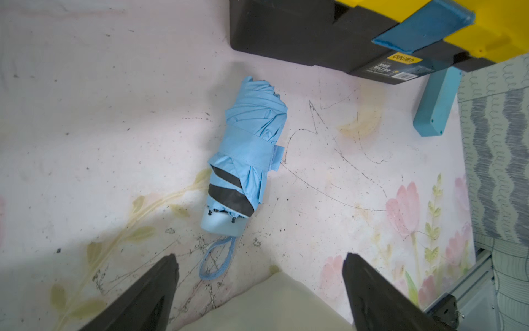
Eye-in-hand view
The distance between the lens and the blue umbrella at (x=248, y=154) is 0.198 m.
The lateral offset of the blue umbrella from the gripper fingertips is 0.013 m left.
